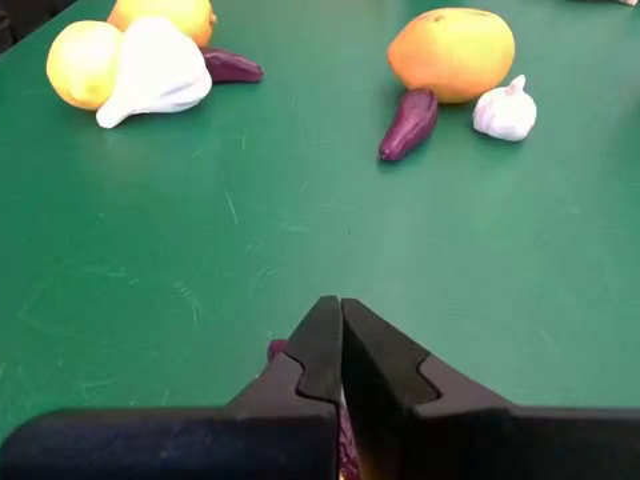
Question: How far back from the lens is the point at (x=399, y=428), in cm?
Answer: about 6.4 cm

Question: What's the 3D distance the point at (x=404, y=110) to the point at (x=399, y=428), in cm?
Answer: about 22.5 cm

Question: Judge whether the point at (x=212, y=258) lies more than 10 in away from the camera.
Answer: nope

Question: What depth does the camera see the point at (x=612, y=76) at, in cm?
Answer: about 33.2 cm

